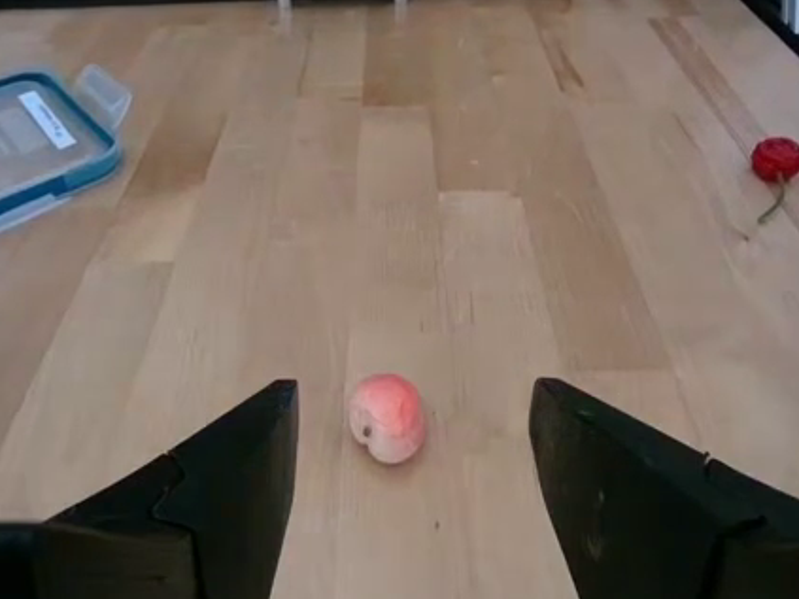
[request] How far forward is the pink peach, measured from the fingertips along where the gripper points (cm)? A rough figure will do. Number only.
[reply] 10
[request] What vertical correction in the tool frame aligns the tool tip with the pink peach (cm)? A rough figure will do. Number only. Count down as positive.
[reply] 6
